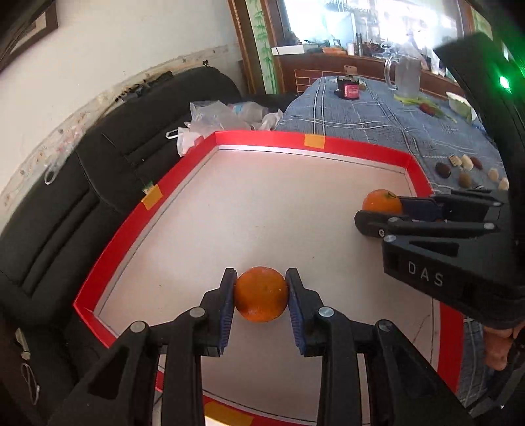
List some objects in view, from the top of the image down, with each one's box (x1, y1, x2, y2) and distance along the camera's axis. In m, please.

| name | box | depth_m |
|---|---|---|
| clear plastic bag | [189, 101, 252, 138] | 0.626 |
| clear plastic bag | [228, 101, 269, 128] | 0.896 |
| white tray with red border | [74, 131, 463, 426] | 0.189 |

